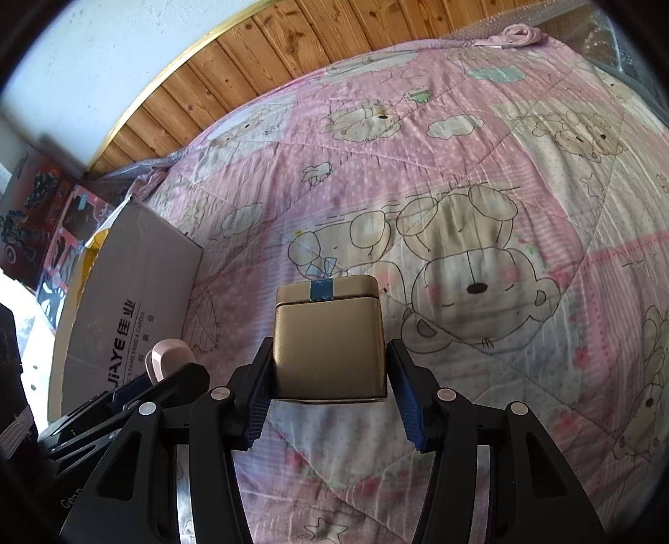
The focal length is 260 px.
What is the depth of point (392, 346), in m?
0.107
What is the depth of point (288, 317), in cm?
10.9
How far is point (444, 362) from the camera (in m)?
0.138
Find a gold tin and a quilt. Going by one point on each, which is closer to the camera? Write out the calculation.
Gold tin: at (328, 339), depth ≈ 10.0 cm
Quilt: at (460, 168), depth ≈ 19.3 cm
Depths: 10.0 < 19.3
Answer: gold tin
